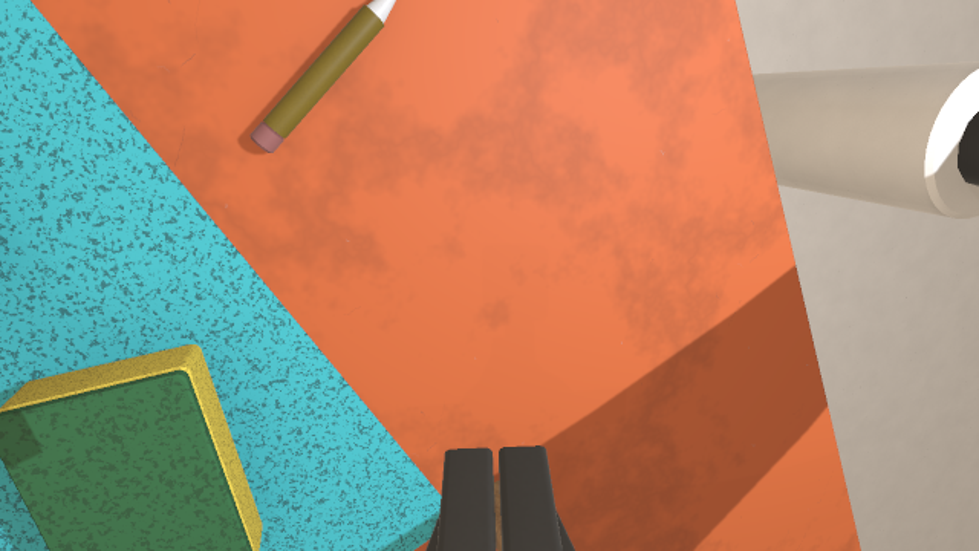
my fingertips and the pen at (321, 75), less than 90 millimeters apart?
nope
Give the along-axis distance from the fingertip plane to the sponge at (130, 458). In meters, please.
0.106 meters
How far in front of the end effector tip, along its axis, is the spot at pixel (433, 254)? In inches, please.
7.1 inches
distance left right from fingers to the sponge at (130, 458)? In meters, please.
0.142 meters to the left
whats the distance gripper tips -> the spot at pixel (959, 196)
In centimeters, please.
37.0 centimeters
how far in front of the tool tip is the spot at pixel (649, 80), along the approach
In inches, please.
8.5 inches
